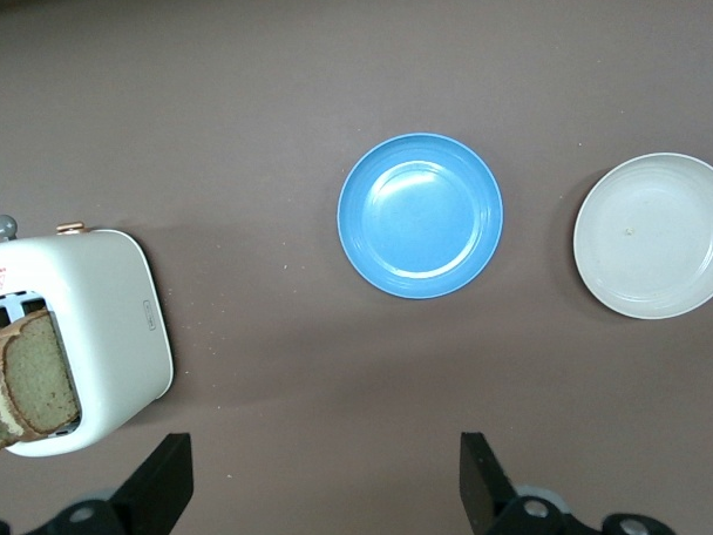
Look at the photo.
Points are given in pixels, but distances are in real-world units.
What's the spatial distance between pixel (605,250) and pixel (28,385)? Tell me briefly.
Estimated: 25.0 inches.
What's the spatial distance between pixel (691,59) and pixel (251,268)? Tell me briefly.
Estimated: 23.1 inches.
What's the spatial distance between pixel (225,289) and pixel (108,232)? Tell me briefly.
Estimated: 6.2 inches.
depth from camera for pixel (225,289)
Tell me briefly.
Depth: 23.3 inches.
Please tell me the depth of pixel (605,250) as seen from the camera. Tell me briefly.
21.9 inches, roughly.
